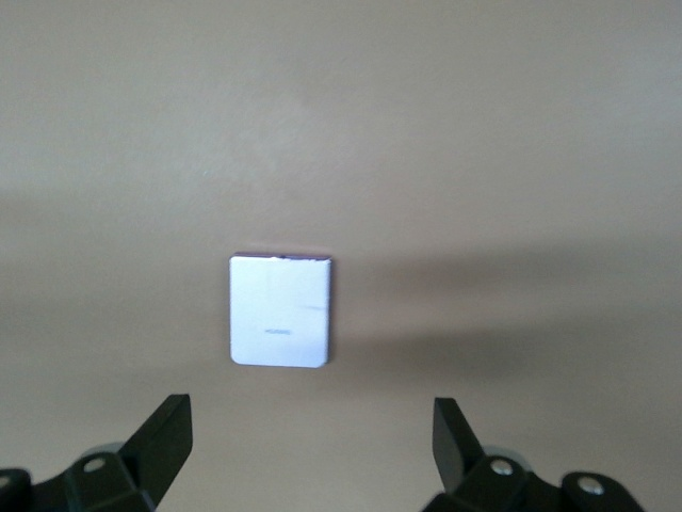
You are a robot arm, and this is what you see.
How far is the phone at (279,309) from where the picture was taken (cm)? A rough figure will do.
32 cm, roughly.

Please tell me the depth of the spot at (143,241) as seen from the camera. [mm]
Looks like 325 mm.

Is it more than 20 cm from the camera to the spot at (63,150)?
yes

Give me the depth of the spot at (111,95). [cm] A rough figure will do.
Somewhere near 31 cm.

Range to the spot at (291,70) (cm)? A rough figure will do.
Looks like 30 cm.

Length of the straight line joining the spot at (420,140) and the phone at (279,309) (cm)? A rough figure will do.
Best guess: 16 cm.

